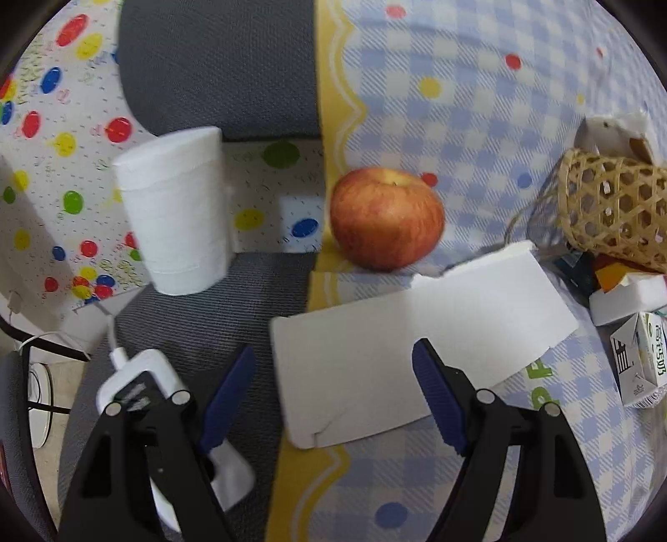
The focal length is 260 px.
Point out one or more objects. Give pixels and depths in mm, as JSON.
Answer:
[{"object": "white foam sheet", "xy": [400, 346], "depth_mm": 140}]

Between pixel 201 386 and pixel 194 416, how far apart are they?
1.3cm

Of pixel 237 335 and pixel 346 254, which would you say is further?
pixel 346 254

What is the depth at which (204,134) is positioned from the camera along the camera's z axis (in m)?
0.120

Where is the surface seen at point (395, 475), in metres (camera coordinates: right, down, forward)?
(0.030, 0.092, 0.094)

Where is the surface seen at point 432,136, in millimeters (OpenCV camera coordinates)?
(70, -102, 151)

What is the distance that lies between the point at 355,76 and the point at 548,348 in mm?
214

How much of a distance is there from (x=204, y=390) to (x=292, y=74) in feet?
0.574

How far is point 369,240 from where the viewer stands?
154 millimetres

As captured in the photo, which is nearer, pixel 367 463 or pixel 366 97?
pixel 367 463

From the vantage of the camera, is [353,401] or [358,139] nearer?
[353,401]

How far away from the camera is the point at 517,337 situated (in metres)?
0.132

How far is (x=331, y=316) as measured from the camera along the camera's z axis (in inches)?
6.11

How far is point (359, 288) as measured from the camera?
165 millimetres

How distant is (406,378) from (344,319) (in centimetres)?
5.1

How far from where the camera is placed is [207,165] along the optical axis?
0.419 ft

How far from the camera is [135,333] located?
0.451ft

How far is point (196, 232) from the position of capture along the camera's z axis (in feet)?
0.469
